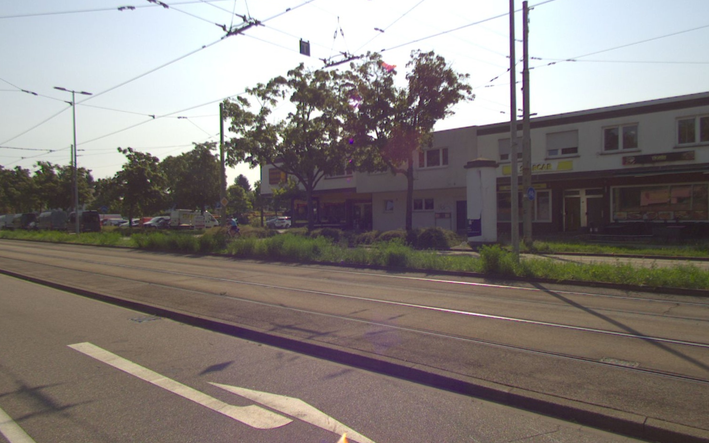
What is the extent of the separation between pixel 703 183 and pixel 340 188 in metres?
23.1

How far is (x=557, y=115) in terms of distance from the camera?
27.0 meters

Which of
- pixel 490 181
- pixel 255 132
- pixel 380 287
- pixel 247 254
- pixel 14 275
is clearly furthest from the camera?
pixel 255 132

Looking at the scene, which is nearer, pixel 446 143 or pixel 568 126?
pixel 568 126

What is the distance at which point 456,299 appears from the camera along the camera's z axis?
28.4 feet

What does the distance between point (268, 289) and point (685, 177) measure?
24.3 m

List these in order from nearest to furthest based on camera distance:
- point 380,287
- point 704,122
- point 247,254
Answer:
point 380,287, point 247,254, point 704,122

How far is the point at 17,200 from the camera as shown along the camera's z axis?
66035 millimetres

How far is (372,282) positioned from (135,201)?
142ft

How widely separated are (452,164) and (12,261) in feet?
80.1

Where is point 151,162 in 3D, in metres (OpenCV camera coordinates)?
(-21.62, -6.10, 49.59)

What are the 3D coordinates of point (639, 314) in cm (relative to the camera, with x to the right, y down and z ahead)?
(430, 137, 730)

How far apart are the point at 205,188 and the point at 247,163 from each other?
19.3 metres

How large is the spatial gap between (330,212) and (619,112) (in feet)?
77.8

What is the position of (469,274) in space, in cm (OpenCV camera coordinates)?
(280, 126, 1167)

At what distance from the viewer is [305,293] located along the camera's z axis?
9759 millimetres

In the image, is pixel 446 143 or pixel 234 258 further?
pixel 446 143

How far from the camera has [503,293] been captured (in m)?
9.47

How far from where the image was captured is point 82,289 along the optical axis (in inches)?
420

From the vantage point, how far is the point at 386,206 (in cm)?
3804

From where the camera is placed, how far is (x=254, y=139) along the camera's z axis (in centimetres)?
2864

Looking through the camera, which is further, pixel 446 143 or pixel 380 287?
pixel 446 143

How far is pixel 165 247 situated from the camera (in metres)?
21.5
